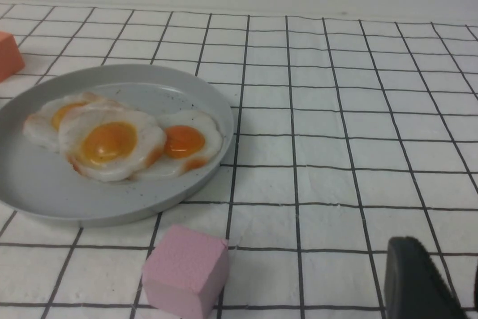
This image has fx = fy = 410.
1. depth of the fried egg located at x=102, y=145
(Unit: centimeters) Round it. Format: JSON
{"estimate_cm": 30}
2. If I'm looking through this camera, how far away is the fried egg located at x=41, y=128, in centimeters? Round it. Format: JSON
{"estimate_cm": 32}
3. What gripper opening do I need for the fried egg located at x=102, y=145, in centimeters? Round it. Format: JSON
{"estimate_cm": 8}
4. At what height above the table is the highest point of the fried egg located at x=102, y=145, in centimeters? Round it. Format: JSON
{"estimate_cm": 2}
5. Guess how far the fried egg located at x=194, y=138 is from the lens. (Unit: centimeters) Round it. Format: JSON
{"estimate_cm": 33}
